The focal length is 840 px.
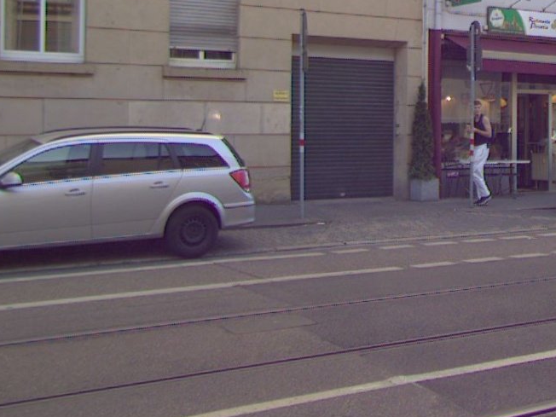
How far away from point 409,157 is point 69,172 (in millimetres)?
7669

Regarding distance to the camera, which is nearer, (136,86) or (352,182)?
(136,86)

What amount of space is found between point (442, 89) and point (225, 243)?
7.62m

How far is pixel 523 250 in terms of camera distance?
9631 mm

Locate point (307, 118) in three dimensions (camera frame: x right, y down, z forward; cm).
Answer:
(56, -160, 1585)

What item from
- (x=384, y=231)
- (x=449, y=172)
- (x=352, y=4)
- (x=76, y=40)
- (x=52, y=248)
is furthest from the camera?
(x=449, y=172)

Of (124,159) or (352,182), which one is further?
(352,182)

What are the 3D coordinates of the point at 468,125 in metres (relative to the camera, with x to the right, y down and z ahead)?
(3.40, -1.39, 14.77)

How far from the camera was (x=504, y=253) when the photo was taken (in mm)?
9318

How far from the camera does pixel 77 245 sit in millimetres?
11249

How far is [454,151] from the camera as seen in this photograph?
57.1 ft

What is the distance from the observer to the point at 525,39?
17062 millimetres

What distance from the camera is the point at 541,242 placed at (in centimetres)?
1046

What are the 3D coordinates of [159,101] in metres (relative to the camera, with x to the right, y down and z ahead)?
(-1.89, -1.70, 14.48)

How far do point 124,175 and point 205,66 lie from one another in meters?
4.57

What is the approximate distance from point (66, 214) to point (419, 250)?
13.3ft

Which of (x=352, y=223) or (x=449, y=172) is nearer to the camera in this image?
(x=352, y=223)

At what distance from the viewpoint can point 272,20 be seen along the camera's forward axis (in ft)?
49.3

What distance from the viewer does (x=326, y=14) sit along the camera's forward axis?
50.4 feet

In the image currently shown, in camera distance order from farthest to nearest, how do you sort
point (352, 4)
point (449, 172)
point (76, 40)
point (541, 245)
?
1. point (449, 172)
2. point (352, 4)
3. point (76, 40)
4. point (541, 245)

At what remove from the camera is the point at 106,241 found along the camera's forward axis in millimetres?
11656

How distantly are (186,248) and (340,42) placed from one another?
6579 millimetres

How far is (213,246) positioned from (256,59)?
488 centimetres
